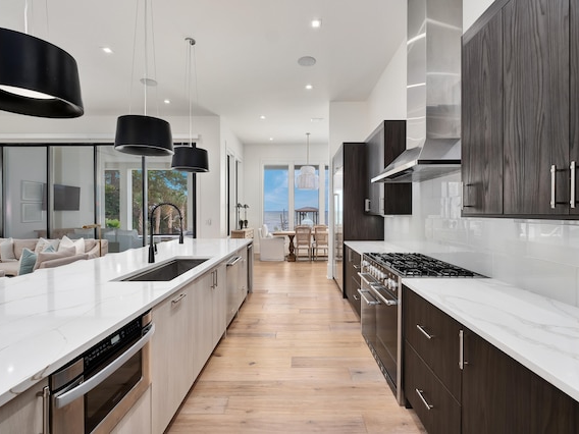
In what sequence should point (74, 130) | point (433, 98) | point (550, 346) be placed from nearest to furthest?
point (550, 346) → point (433, 98) → point (74, 130)

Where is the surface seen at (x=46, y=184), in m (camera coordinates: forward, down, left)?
(6.51, -0.67, 5.06)

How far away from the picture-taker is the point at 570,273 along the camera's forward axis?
1.38 m

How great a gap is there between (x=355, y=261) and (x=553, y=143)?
2.78m

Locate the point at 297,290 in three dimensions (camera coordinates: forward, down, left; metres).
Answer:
(5.03, 1.21, -0.13)

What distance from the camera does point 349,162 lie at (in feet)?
14.8

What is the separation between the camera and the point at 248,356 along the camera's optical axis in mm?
2794

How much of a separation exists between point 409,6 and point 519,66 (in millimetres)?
1948

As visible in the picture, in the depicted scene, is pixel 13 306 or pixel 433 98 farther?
pixel 433 98

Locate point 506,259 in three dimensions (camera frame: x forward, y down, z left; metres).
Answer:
(1.82, 0.25, -1.30)

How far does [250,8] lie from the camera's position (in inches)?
120

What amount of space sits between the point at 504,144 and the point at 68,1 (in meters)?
3.89

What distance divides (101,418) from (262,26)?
361 centimetres

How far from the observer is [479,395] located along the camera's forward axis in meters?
1.15

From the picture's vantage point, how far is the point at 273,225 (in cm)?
942

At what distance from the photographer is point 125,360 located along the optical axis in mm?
1210

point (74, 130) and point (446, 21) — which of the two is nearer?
point (446, 21)

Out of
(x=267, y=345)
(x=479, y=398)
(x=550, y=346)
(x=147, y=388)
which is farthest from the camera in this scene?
(x=267, y=345)

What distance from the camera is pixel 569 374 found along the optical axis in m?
0.80

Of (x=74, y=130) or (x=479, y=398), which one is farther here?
(x=74, y=130)

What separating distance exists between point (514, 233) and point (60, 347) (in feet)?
7.11

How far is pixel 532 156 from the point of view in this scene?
43.8 inches

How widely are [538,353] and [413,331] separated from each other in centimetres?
94
